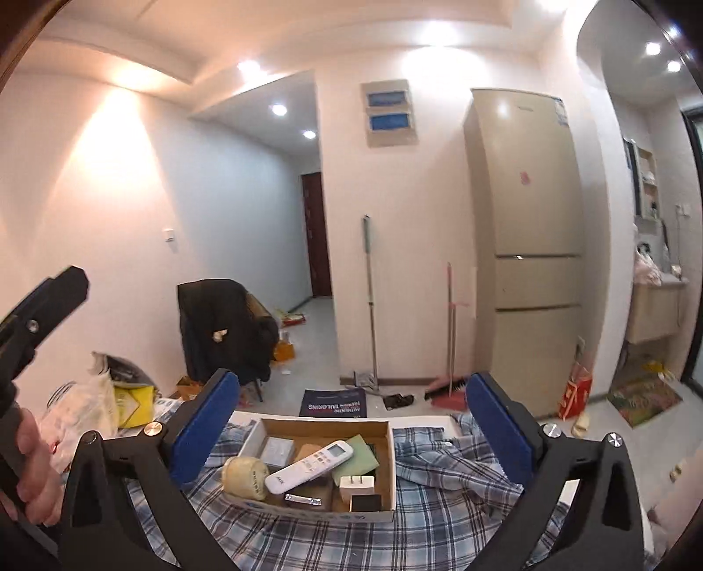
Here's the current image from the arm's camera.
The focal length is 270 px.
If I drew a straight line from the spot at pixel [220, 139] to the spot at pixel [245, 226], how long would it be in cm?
105
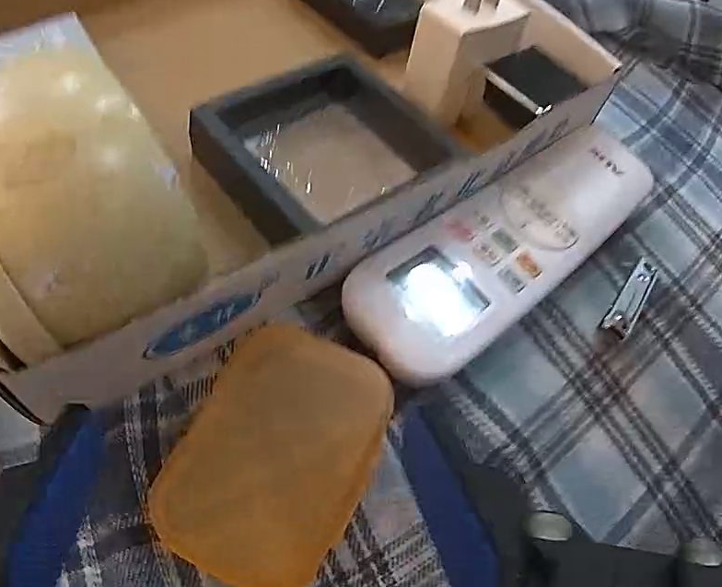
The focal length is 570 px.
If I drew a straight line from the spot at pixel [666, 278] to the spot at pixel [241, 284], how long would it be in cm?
16
